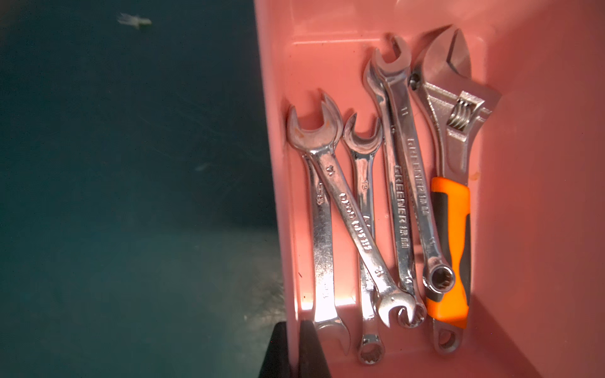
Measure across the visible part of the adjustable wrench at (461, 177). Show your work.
Physical size ~ 15.4 cm
Edges: (450, 27), (470, 290)
Size in pixels = sqrt((470 - 450)**2 + (290 - 27)**2) = 264 px
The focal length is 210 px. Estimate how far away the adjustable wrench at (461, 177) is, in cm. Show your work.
Distance = focal length * physical size / size in pixels = 210 * 15.4 / 264 = 12.2 cm
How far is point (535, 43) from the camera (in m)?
0.108
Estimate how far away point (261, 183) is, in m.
0.144
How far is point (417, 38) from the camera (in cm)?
12.7
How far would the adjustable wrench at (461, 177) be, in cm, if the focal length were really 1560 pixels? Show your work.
Distance = focal length * physical size / size in pixels = 1560 * 15.4 / 264 = 91.0 cm
